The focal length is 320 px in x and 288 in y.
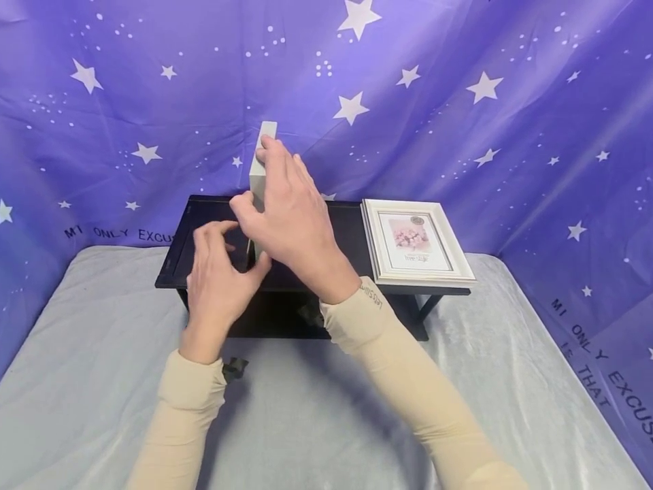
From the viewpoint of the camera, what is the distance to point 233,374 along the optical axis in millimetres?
403

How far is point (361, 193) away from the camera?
0.64 meters

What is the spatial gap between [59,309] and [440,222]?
74.1 cm

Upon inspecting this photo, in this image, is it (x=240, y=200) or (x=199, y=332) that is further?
(x=199, y=332)

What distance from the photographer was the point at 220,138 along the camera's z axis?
0.53 meters

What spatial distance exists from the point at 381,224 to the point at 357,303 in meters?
0.27

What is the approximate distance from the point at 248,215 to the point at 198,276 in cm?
13.2

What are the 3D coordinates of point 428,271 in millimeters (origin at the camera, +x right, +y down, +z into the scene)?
(157, 45, 501)

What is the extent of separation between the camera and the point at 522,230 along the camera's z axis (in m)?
0.76

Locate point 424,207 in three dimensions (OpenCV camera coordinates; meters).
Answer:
(0.182, -0.078, 0.607)

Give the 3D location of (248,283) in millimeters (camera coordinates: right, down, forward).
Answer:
(-100, 54, 399)

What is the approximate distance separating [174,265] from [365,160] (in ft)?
1.22

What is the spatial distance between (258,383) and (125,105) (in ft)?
1.73

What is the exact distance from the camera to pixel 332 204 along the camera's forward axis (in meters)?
0.64

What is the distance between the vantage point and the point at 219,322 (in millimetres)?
376

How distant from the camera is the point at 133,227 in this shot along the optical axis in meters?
0.66

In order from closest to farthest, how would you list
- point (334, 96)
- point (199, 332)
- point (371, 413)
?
point (199, 332), point (334, 96), point (371, 413)

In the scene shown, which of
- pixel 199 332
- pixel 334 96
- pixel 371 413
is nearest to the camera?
pixel 199 332

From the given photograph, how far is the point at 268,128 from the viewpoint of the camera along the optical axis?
42.2 centimetres

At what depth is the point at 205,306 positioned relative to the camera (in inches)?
14.99

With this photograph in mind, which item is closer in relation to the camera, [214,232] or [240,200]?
[240,200]

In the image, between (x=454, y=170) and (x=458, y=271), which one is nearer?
(x=458, y=271)

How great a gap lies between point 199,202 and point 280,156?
0.30 metres
